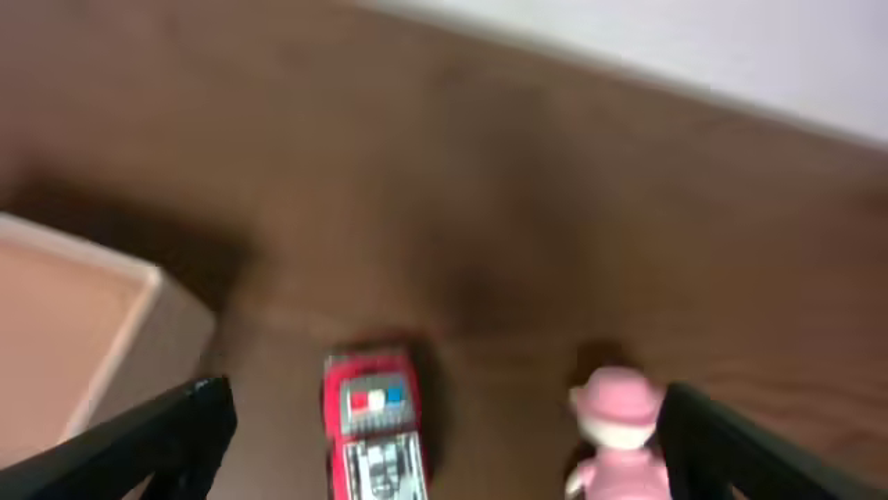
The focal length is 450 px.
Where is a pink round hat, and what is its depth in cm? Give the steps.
Location: (618, 397)
Endpoints: (612, 422), (621, 368)
Apparent size = sqrt((621 - 612)^2 + (422 - 368)^2) = 55 px
Physical size: about 3.7 cm
Depth = focal length * physical size / apparent size = 450 * 3.7 / 55 = 30.3 cm
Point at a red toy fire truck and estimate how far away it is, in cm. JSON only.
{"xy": [371, 390], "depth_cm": 24.7}
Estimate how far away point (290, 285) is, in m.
0.33
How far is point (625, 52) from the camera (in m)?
0.47
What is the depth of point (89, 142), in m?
0.34
